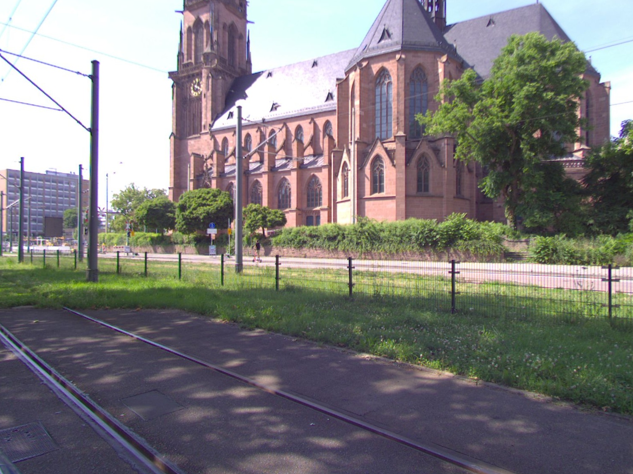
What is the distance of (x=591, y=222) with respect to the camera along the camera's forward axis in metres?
30.9

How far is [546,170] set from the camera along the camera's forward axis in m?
33.3

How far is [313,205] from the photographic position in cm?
5917

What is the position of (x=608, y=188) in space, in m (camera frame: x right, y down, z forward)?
(22.92, -3.69, 32.99)

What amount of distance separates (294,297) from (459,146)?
31652 mm

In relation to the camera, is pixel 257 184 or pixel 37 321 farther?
pixel 257 184

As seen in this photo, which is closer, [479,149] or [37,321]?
[37,321]

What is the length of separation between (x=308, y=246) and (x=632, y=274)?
83.8ft

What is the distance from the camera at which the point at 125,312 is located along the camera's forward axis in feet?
29.7

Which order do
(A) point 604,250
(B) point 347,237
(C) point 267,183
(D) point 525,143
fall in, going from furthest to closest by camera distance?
(C) point 267,183, (B) point 347,237, (D) point 525,143, (A) point 604,250

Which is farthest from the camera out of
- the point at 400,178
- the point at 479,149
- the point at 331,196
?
the point at 331,196

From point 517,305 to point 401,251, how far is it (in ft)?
80.6

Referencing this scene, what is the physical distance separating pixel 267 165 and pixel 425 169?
27.0 metres

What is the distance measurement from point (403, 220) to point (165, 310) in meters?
34.0

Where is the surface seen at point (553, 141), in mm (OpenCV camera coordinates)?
(18834, -7371, 33472)

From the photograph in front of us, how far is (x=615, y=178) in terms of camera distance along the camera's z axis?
33085 mm

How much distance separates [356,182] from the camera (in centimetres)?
4332

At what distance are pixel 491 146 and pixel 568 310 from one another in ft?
87.7

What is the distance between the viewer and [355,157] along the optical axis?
1709 inches

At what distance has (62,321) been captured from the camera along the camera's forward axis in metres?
8.07

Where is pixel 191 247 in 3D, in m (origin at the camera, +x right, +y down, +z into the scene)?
(-15.83, 1.26, 54.01)

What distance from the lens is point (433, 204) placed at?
137 feet

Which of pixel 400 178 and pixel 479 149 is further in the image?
pixel 400 178
